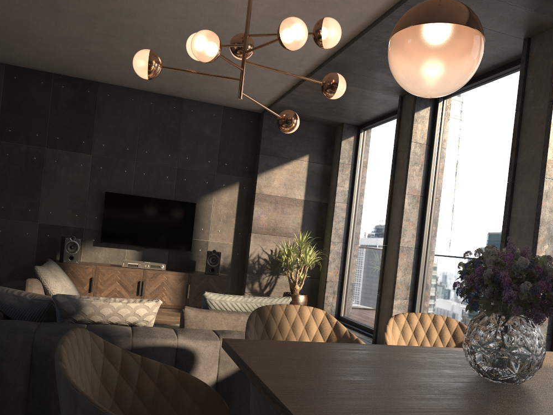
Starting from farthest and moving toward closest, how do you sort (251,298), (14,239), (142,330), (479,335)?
(14,239) → (251,298) → (142,330) → (479,335)

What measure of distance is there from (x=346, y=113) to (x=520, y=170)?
325 centimetres

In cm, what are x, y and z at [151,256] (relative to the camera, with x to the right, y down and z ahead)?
(-182, 71, 704)

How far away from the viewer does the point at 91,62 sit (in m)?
6.17

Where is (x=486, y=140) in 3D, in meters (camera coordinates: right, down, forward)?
(2.07, -0.65, 4.88)

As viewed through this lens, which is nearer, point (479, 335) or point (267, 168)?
point (479, 335)

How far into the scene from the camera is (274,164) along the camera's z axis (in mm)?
7468

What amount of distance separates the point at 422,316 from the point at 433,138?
383cm

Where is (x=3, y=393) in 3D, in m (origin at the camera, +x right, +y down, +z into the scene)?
(-1.18, 0.81, 2.05)

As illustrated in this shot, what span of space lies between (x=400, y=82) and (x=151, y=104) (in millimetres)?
6307

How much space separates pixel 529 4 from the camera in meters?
3.67

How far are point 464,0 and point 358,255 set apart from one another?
4.03 meters

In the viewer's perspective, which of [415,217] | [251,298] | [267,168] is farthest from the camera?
[267,168]

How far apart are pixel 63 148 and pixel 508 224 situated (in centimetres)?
563

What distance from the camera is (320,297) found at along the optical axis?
7523 millimetres

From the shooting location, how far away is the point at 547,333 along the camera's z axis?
373 cm

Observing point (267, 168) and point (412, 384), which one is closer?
point (412, 384)

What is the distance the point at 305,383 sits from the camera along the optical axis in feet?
3.64

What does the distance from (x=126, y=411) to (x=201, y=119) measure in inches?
252

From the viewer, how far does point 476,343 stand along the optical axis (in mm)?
1319

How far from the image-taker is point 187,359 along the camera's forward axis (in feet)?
7.57

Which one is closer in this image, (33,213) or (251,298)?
(251,298)

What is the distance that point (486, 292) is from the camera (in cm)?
129
